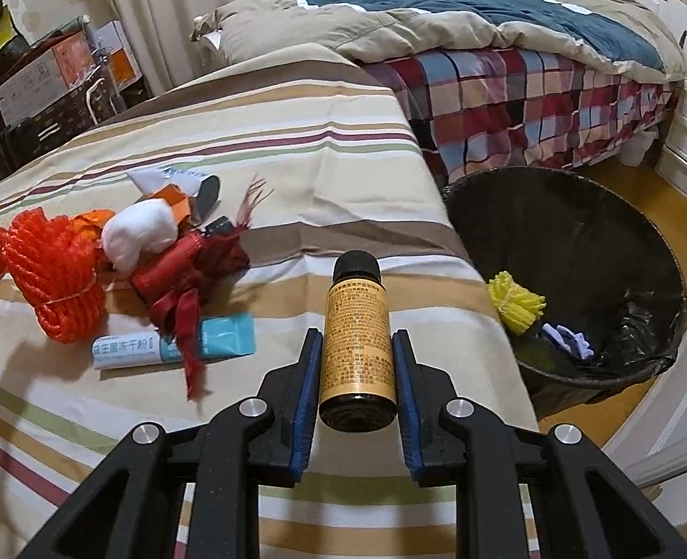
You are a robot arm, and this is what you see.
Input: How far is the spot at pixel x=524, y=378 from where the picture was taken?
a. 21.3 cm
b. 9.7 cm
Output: a
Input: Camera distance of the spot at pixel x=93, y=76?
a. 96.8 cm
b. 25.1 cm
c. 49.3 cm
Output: a
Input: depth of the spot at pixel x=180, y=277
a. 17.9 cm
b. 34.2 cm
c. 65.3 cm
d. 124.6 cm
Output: a
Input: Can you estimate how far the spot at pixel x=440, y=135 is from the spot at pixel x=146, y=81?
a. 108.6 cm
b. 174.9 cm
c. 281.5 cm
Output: b
